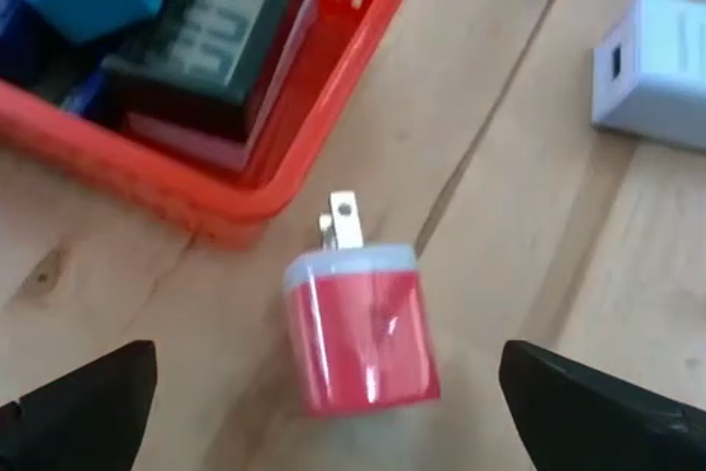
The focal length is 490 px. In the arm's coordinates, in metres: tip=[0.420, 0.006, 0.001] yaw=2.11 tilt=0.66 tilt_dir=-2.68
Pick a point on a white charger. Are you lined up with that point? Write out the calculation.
White charger: pixel (681, 54)
Going straight down, the gripper lands at: (333, 360)
Error right in the picture ~ 0.099 m
Error up in the picture ~ 0.086 m
Picture right, in the arm's axes = (cos(yaw), sin(yaw)) = (cos(2.11), sin(2.11)) = (-0.513, 0.858)
Picture up, in the arm's axes = (-sin(yaw), cos(yaw)) = (-0.858, -0.513)
Move = error right * picture right + error up * picture up = 0.099 * (-0.513, 0.858) + 0.086 * (-0.858, -0.513) = (-0.125, 0.041) m
New position = tip + move = (0.420, 0.006) + (-0.125, 0.041) = (0.295, 0.047) m
Distance to move = sqrt((-0.125)**2 + 0.041**2) = 0.132 m
Lined up (within 0.02 m)? 0.132 >= 0.02, so no
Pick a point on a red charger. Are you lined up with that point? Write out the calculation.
Red charger: pixel (353, 288)
Going straight down, the gripper lands at: (333, 360)
Error right in the picture ~ 0.002 m
Error up in the picture ~ 0.013 m
Picture right, in the arm's axes = (cos(yaw), sin(yaw)) = (cos(2.11), sin(2.11)) = (-0.513, 0.858)
Picture up, in the arm's axes = (-sin(yaw), cos(yaw)) = (-0.858, -0.513)
Move = error right * picture right + error up * picture up = 0.002 * (-0.513, 0.858) + 0.013 * (-0.858, -0.513) = (-0.012, -0.005) m
New position = tip + move = (0.420, 0.006) + (-0.012, -0.005) = (0.408, 0.001) m
Distance to move = sqrt((-0.012)**2 + (-0.005)**2) = 0.013 m
Lined up (within 0.02 m)? 0.013 < 0.02, so yes
